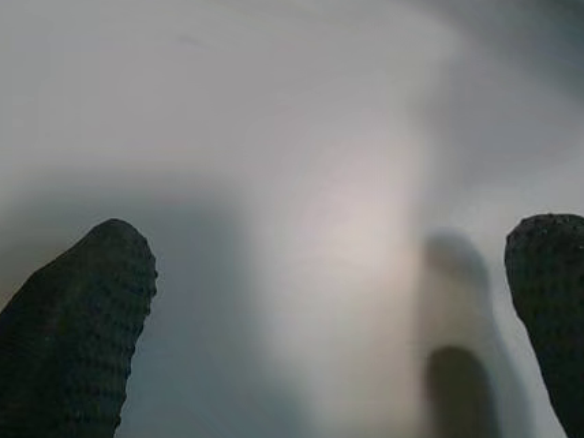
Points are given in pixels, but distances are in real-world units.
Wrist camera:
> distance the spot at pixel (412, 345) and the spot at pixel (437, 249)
about 2.4cm
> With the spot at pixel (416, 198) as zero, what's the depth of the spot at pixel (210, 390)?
about -3.4cm
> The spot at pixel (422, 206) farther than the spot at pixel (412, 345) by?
about 2.0cm
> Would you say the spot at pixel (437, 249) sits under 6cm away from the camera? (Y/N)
N
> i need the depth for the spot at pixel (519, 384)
about 10.6cm
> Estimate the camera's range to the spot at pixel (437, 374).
about 10.5cm
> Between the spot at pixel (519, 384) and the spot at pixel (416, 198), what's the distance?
about 4.5cm
